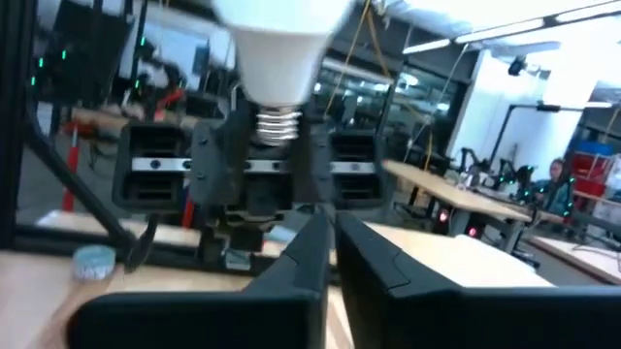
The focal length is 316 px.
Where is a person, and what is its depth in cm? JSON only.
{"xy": [558, 184], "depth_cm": 296.8}
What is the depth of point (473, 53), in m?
4.489
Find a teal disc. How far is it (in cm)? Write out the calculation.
Position in the image: (93, 262)
Edge pixels: (94, 244), (94, 280)
Span in pixels = 280 − 244 = 36 px
Actual span ≈ 6.2 cm
Depth = focal length × actual span ÷ span in pixels = 316 × 6.2 ÷ 36 = 54.4 cm
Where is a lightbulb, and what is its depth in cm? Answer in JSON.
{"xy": [278, 43], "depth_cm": 12.8}
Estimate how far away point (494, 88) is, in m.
4.392
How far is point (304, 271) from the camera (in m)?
0.065
